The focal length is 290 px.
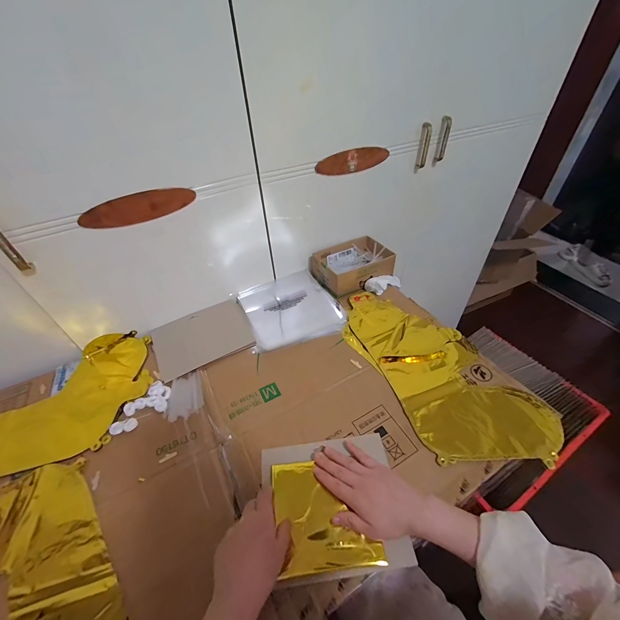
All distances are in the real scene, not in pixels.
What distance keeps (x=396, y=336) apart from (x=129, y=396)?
542 mm

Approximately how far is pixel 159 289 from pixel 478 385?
0.710 meters

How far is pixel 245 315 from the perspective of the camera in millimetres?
693

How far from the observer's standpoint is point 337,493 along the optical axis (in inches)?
15.98

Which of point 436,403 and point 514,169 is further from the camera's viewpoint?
point 514,169

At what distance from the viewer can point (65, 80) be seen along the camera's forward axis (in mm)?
531

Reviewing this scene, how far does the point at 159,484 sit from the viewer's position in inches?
17.14

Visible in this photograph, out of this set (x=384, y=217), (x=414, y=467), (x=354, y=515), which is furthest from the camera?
(x=384, y=217)

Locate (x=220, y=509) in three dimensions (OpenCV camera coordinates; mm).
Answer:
(-126, 283, 409)

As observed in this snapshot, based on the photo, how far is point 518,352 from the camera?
900 mm

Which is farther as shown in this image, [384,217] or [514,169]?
[384,217]

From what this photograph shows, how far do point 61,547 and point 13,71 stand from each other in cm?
74.9

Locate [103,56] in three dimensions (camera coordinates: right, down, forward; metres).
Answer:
(-0.386, -0.475, 0.541)

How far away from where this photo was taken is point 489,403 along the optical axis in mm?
514

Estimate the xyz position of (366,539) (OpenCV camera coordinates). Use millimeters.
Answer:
(74, 301, 378)

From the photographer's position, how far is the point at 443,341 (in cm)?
61.3

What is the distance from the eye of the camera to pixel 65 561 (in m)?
0.372

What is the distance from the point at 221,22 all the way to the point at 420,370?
76.5cm

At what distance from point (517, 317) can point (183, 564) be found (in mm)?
1958

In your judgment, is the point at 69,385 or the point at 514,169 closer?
the point at 69,385

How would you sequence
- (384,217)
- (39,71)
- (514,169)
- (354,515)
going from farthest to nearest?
(384,217)
(514,169)
(39,71)
(354,515)

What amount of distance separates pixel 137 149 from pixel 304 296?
0.488 meters

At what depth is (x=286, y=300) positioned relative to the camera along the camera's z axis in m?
0.736
